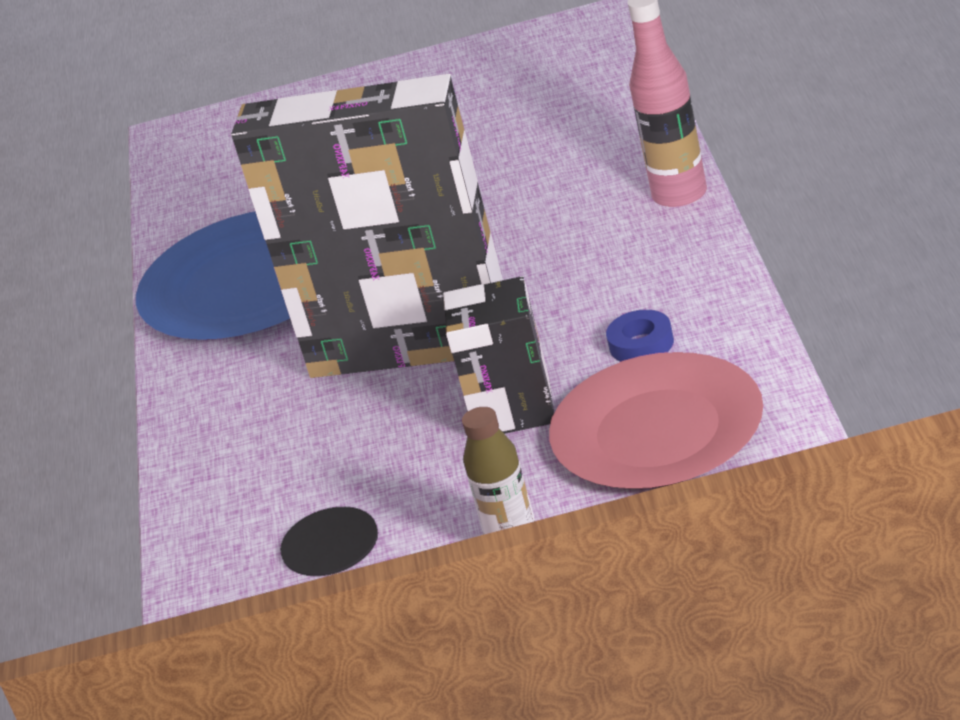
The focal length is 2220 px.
In terms of distance to the camera, which is greater: the bottle located at (664, 113) or the spot at (498, 483)? Use a full sentence. Of the bottle located at (664, 113) and the spot at (498, 483), the one sitting further away is the bottle located at (664, 113).
How much extra distance from the camera does the spot at (193, 256) have compared with the coaster located at (329, 541)? Use a full sentence. From the camera, the spot at (193, 256) is more distant than the coaster located at (329, 541) by 45 centimeters.
The box located at (499, 353) — depth? Use a full sentence. The estimated depth of the box located at (499, 353) from the camera is 205 centimeters.
Quick one: the spot at (60, 235) or the spot at (362, 247), which is farther out from the camera? Use a full sentence. Of the spot at (362, 247) and the spot at (60, 235), the camera is farther from the spot at (60, 235).
Give me the depth of the spot at (291, 135). Use a full sentence. The camera is separated from the spot at (291, 135) by 207 centimeters.
